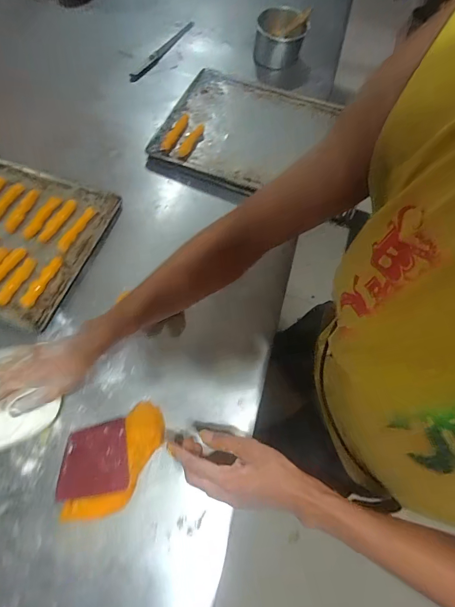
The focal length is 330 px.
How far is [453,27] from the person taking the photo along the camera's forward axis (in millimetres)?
211

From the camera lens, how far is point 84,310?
612mm

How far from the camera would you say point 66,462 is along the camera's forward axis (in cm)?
46.3

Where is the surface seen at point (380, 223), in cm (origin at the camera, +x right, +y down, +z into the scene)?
(11.6, -6.4, 28.4)

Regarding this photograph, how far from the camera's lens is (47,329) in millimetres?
544

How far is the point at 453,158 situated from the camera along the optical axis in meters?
0.218

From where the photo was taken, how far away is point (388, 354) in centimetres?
31.0

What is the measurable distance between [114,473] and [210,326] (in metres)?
0.274

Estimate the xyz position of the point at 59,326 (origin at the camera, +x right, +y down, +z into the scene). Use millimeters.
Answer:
(-311, 42, 557)

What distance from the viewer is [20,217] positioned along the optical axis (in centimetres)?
60.8

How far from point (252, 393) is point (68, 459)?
0.302 metres

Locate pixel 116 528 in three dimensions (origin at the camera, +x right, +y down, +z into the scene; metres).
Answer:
(-0.167, 0.324, 0.461)

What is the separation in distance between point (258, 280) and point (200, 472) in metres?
0.325

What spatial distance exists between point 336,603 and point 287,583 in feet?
0.723

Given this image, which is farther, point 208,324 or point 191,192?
point 191,192

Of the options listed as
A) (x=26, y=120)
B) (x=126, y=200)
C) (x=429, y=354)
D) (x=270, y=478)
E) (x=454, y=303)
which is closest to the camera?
(x=454, y=303)

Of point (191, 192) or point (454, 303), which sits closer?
point (454, 303)

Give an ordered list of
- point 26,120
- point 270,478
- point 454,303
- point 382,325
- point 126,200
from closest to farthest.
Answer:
point 454,303 < point 382,325 < point 270,478 < point 126,200 < point 26,120

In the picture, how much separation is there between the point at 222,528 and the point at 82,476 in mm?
209

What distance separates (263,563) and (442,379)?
196.0 cm

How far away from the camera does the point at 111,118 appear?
75.8 centimetres

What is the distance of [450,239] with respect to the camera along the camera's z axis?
0.230m

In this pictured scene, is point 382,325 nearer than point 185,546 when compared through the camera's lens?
Yes
